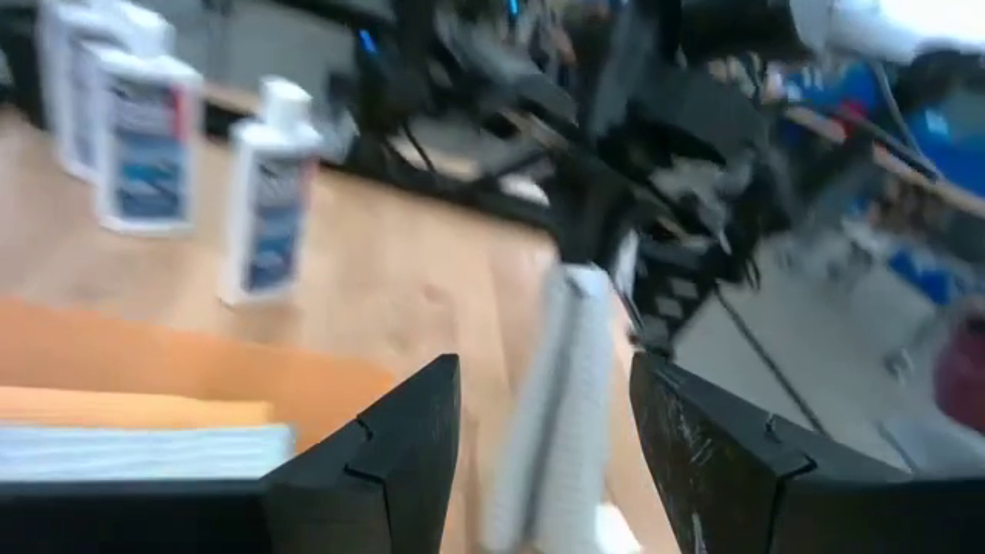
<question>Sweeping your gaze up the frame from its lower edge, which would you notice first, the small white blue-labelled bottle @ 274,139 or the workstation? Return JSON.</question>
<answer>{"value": "the workstation"}</answer>
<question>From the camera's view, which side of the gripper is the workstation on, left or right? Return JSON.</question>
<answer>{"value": "left"}</answer>
